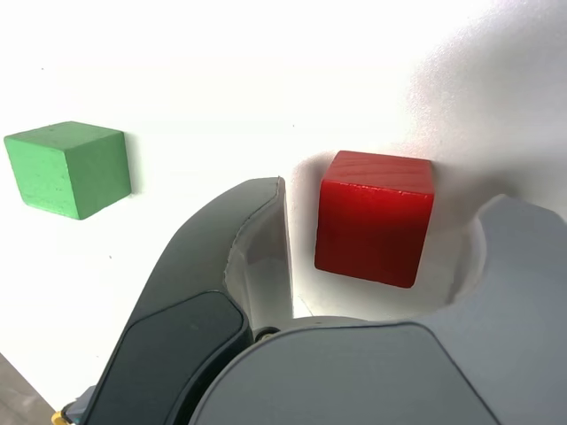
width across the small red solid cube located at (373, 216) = 4.0 centimetres
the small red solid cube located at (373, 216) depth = 12.6 centimetres
